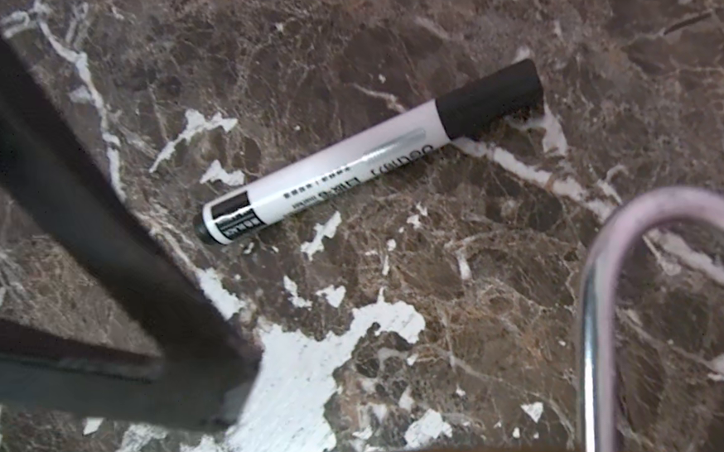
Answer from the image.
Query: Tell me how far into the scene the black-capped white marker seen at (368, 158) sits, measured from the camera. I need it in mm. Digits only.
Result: 214
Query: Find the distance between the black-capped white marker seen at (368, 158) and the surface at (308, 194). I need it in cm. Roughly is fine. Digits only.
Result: 3
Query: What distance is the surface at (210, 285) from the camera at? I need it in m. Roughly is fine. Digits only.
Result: 0.25
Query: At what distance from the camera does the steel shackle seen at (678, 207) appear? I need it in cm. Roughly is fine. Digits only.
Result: 8
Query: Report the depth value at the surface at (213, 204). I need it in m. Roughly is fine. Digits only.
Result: 0.24
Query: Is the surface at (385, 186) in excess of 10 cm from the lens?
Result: Yes
